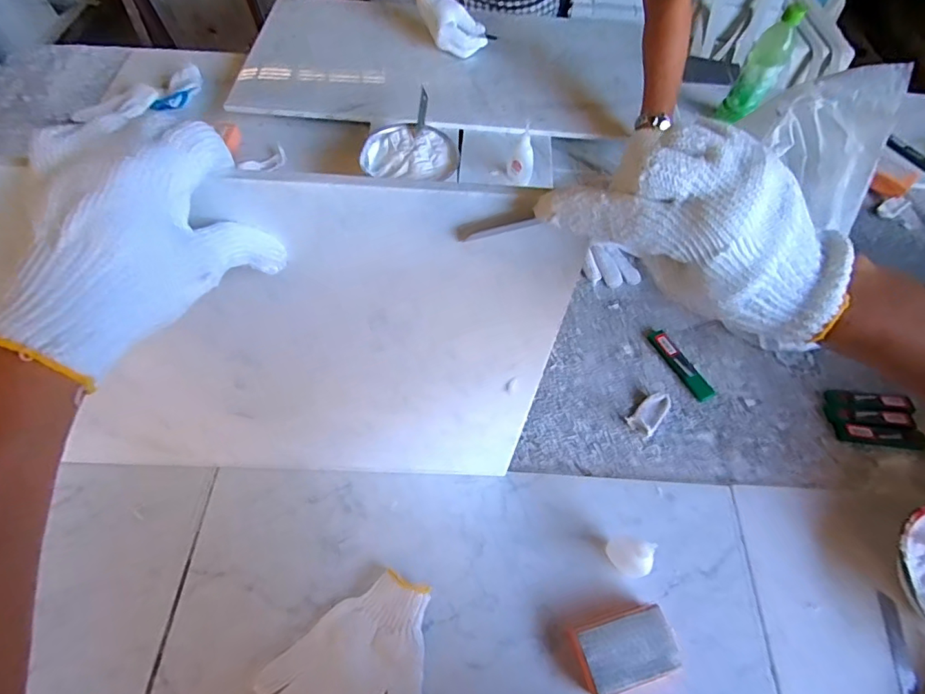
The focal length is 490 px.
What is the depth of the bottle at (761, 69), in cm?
89.9
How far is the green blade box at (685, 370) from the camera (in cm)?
69.4
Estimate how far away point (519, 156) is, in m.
0.757
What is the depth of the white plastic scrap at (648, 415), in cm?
65.0
